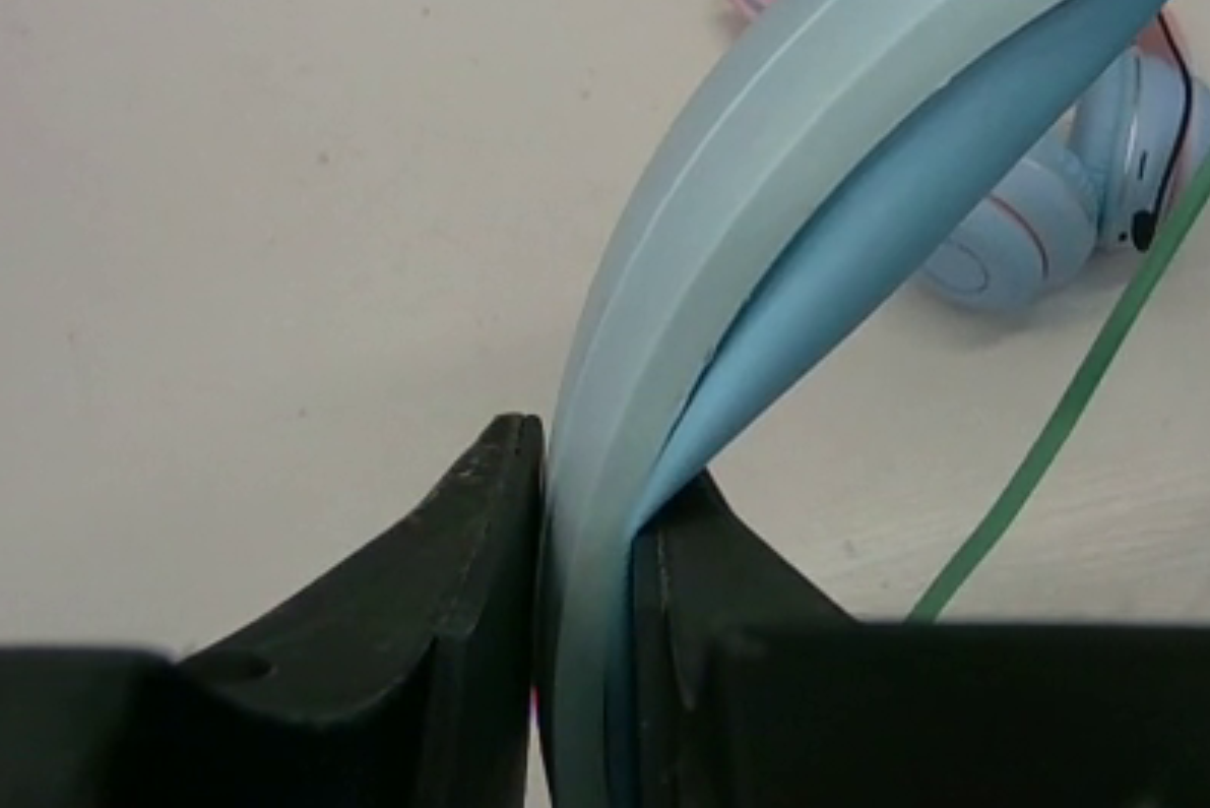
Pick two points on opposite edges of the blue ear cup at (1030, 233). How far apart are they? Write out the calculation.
Real size ≈ 7.2 cm
Endpoints: (960, 304), (1087, 177)
Apparent size = sqrt((1087 - 960)^2 + (304 - 177)^2) = 180 px
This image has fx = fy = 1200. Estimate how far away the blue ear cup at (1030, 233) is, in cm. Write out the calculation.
Depth = focal length * real size / apparent size = 1200 * 7.2 / 180 = 48.0 cm
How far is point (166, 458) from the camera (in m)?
0.53
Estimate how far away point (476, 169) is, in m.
0.57
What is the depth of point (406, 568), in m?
0.10
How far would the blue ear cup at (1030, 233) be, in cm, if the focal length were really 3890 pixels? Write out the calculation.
Depth = focal length * real size / apparent size = 3890 * 7.2 / 180 = 155.6 cm
